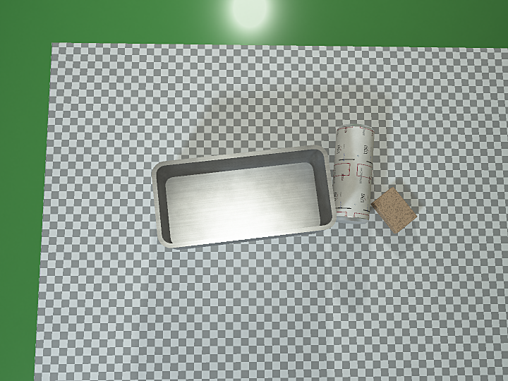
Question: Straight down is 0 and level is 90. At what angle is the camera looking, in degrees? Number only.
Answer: 8

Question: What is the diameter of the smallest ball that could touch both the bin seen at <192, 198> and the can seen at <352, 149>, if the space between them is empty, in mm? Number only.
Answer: 5

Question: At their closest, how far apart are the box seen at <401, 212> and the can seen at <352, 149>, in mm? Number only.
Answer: 10

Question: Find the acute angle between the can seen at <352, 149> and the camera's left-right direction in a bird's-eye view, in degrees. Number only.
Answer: 85

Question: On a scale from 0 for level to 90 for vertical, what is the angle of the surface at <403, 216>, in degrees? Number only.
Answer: 0

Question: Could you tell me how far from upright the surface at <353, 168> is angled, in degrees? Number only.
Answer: 78

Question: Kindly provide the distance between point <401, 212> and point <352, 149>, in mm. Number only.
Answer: 117

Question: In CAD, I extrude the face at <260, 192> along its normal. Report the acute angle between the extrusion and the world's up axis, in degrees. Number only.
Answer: 0

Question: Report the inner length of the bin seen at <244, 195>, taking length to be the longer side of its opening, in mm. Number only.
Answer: 212

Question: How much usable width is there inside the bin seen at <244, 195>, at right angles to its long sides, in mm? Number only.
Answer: 98

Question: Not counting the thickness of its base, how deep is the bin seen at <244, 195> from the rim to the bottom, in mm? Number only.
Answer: 88

